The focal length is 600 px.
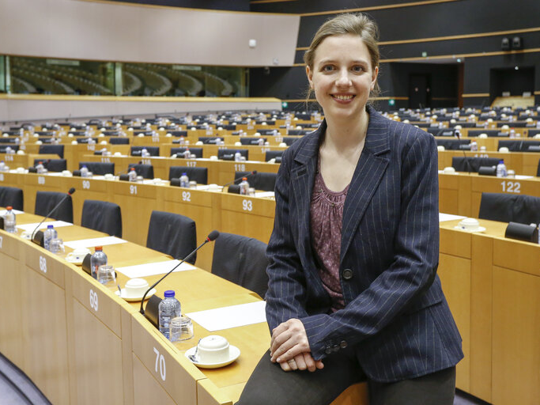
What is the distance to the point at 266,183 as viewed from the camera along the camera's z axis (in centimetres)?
531

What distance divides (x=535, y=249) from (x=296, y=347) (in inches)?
59.5

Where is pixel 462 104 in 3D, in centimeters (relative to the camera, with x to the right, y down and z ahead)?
(746, -382, 2333)

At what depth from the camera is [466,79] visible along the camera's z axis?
20.4 metres

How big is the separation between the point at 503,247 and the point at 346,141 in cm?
140

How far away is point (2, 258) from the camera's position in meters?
3.24

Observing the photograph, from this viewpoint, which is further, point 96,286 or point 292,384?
point 96,286

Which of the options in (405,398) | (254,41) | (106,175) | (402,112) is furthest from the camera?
(254,41)

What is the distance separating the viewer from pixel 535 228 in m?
2.59

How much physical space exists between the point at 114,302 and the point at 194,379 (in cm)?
68

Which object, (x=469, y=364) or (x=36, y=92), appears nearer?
(x=469, y=364)

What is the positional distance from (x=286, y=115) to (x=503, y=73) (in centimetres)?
773

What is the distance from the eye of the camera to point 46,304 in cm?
274

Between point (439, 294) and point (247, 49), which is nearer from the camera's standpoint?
point (439, 294)

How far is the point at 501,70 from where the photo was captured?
787 inches

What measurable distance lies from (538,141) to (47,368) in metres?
6.31

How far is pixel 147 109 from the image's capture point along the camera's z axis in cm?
2049

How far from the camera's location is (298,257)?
1595 mm

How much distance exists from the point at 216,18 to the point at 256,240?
2044 centimetres

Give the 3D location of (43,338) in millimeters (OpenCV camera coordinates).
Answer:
(-1052, 631, 2805)

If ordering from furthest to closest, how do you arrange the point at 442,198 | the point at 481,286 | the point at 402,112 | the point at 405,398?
the point at 402,112, the point at 442,198, the point at 481,286, the point at 405,398

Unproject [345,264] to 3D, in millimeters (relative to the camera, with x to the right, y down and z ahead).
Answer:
(184, 150, 1458)

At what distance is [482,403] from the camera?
2.74m
